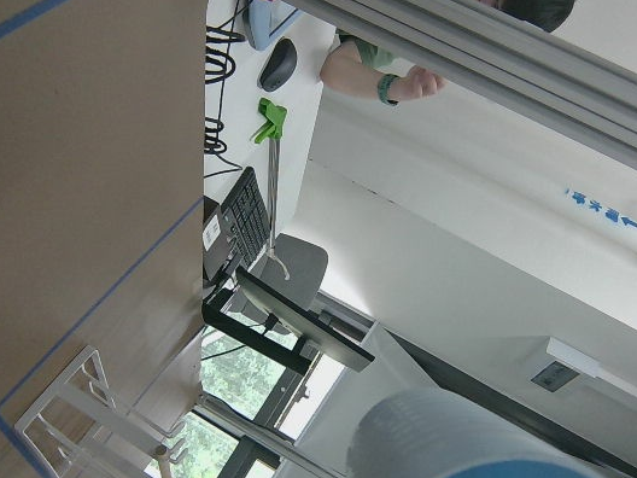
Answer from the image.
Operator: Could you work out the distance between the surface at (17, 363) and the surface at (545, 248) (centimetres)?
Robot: 223.4 cm
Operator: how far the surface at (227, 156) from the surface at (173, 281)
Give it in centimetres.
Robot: 33.0 cm
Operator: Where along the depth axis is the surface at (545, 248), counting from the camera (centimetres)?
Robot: 241.6 cm
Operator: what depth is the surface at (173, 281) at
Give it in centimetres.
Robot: 90.7 cm
